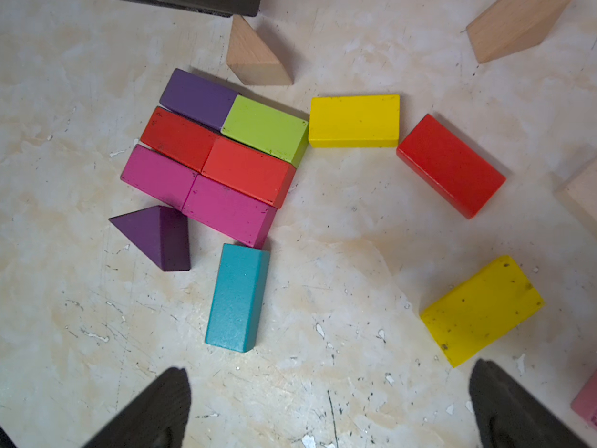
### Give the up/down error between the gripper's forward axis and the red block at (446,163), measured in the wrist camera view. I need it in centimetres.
1.7 centimetres up.

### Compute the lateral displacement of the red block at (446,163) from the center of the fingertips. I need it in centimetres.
7.2 centimetres right.

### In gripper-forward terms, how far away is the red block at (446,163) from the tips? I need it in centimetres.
12.5 centimetres.

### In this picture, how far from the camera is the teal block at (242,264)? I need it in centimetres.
21.3 centimetres.

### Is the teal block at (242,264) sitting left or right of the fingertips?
Left.

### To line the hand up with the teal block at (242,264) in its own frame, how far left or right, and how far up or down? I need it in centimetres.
5.8 centimetres left; 4.4 centimetres down.

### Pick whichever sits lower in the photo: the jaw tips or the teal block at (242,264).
The jaw tips.

